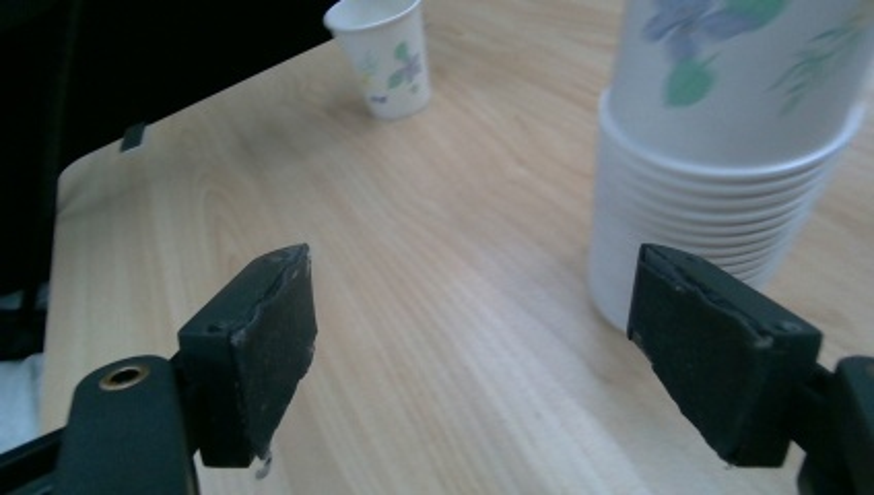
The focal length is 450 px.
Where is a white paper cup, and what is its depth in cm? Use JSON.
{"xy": [374, 25], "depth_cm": 30.1}
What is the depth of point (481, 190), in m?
0.29
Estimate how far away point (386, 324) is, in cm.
23.7
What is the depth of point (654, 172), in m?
0.14
